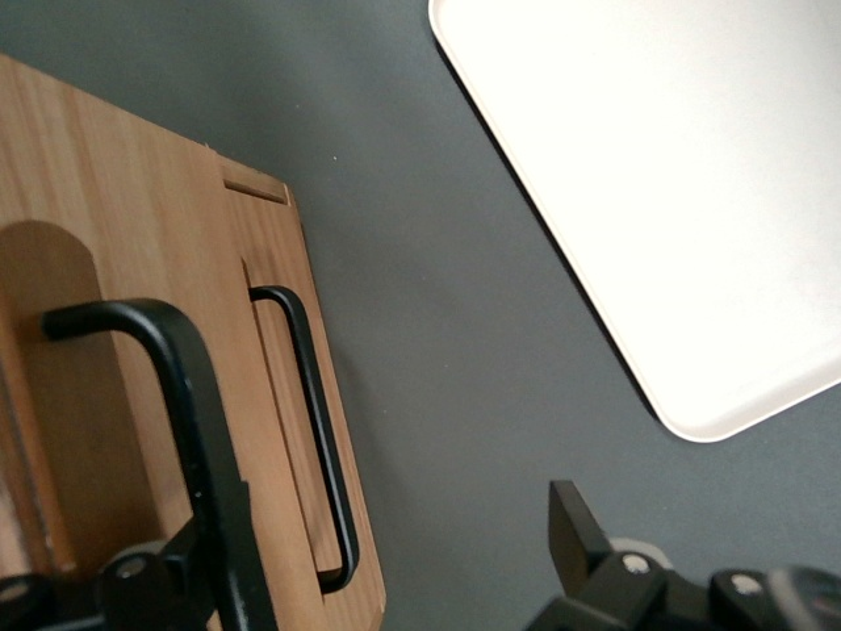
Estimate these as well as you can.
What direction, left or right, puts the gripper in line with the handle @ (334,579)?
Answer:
left
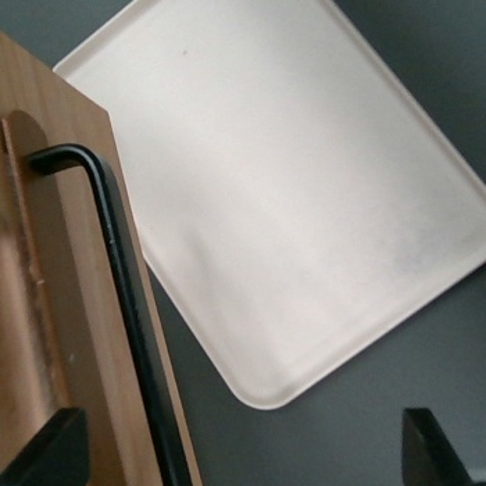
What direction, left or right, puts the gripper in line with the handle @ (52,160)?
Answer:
left
